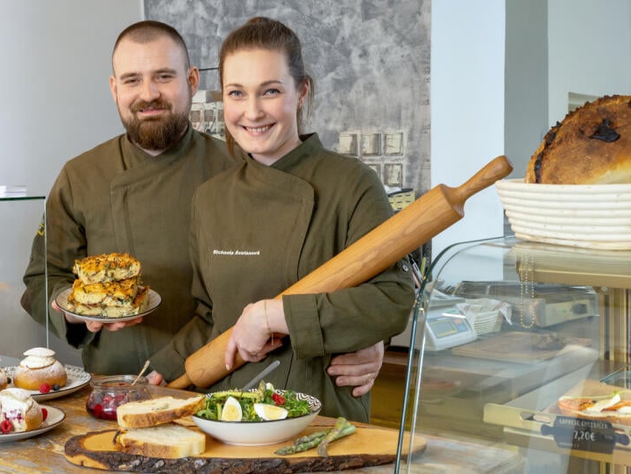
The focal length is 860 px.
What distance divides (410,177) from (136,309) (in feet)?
11.8

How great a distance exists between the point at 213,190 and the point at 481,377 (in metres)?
1.17

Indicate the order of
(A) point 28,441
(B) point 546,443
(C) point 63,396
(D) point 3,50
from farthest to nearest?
(D) point 3,50 > (C) point 63,396 > (A) point 28,441 > (B) point 546,443

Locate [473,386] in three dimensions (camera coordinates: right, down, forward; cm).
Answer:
(23, 22, 127)

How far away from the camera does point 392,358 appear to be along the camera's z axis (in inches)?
209

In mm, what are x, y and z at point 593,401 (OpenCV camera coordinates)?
(387, 229, 1208)

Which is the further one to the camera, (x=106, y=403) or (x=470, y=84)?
(x=470, y=84)

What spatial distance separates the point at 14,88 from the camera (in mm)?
4950

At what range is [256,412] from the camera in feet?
5.23

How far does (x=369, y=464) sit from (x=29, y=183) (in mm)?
4027

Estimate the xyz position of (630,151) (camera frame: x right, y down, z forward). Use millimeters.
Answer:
(418, -113, 1154)

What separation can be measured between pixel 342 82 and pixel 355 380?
12.4ft

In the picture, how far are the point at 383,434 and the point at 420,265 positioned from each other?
11.6 feet

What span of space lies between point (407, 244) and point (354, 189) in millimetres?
320

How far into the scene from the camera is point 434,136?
5363mm

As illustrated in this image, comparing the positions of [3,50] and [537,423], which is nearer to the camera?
[537,423]

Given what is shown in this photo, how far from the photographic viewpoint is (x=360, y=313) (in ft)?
6.41

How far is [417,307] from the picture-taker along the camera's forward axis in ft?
4.15

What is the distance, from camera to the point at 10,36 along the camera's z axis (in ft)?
16.1

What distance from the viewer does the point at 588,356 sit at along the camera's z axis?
1.25 m

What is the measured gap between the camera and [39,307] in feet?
7.41

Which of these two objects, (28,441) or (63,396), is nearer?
(28,441)

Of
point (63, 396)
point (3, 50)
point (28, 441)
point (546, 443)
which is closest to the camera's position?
point (546, 443)
